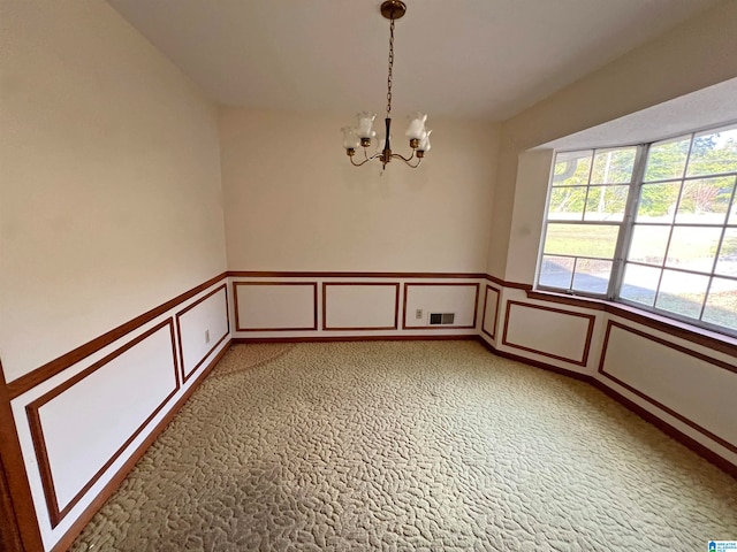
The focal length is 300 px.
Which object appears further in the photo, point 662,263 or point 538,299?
point 538,299

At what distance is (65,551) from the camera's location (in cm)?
137

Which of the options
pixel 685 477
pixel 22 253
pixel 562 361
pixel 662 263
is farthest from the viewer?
pixel 562 361

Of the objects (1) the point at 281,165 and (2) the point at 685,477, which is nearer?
(2) the point at 685,477

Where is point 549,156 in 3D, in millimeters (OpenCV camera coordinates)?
(1770, -1163, 2941)

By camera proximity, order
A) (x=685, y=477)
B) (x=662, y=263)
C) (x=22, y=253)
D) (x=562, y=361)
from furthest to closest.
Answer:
(x=562, y=361) → (x=662, y=263) → (x=685, y=477) → (x=22, y=253)

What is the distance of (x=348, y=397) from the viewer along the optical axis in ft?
8.54

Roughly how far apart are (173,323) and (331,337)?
1.78 metres

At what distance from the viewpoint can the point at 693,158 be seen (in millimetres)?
2307

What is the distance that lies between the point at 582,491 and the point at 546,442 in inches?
15.2

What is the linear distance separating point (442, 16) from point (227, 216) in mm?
2656

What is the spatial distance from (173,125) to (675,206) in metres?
3.99

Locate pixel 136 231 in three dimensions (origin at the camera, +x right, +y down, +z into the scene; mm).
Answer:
(-1430, -273, 1857)

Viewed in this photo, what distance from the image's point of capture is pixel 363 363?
3.18 m

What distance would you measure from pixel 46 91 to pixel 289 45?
1.32 metres

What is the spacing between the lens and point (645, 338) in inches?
96.2

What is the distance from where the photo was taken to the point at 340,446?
2.05 metres

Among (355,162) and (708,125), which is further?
(355,162)

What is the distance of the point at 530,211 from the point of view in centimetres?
309

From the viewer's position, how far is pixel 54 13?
4.30 feet

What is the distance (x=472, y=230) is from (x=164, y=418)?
136 inches

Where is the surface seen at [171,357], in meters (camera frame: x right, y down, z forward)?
(-1.49, 0.61, 2.27)

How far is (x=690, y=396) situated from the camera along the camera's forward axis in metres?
2.12
